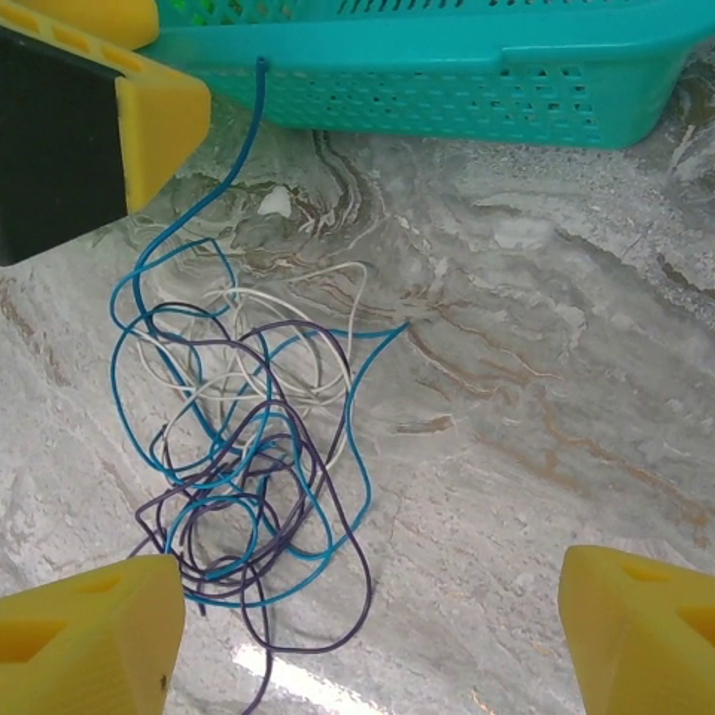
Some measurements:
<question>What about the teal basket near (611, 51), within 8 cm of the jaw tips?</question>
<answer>No.</answer>
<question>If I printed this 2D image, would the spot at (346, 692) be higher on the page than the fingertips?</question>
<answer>No.</answer>
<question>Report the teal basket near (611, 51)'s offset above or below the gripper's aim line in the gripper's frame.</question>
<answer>8.0 cm up.</answer>
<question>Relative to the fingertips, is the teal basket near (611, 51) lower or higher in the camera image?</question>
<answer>Higher.</answer>
